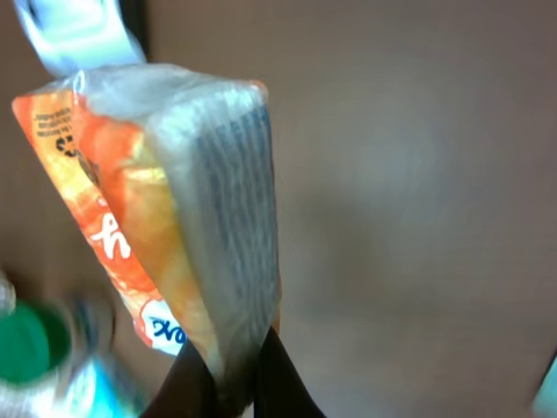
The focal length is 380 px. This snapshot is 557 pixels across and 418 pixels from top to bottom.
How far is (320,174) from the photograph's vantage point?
1.024 feet

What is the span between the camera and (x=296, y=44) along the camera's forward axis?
318 millimetres

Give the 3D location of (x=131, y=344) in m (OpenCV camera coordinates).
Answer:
(-0.138, 0.127, 0.342)

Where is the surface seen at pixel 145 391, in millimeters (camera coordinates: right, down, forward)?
(-123, 169, 339)

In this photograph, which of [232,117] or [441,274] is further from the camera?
[441,274]

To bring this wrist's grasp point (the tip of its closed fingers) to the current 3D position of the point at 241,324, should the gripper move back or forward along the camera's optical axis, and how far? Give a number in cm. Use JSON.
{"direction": "back", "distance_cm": 2.1}

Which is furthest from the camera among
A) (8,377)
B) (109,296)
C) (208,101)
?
(109,296)

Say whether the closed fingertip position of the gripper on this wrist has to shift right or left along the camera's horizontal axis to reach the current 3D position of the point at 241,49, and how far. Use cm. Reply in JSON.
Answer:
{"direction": "left", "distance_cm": 2.4}

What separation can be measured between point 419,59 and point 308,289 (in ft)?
0.66

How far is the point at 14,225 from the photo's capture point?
1.216 ft

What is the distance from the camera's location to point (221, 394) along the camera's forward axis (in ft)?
0.23

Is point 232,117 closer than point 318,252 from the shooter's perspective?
Yes

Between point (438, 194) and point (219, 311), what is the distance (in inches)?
10.44

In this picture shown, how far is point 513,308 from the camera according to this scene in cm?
28.4

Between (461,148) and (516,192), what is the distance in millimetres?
49

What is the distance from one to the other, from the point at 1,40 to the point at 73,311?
1.010 feet

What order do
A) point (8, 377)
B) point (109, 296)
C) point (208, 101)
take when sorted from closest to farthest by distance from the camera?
point (208, 101) → point (8, 377) → point (109, 296)

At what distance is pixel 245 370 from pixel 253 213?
32 mm

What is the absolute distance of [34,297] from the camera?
0.36m

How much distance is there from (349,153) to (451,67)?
98 mm

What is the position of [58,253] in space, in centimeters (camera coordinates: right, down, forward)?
(-22.1, 4.5, 35.9)

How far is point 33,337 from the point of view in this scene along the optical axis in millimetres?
267

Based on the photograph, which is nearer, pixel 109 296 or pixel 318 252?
pixel 318 252

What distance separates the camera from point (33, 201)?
1.203 ft

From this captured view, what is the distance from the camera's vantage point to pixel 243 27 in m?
0.33

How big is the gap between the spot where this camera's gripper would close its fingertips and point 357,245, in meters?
0.22

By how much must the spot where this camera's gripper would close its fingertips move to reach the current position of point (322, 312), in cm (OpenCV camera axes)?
(4.3, 5.0, 21.5)
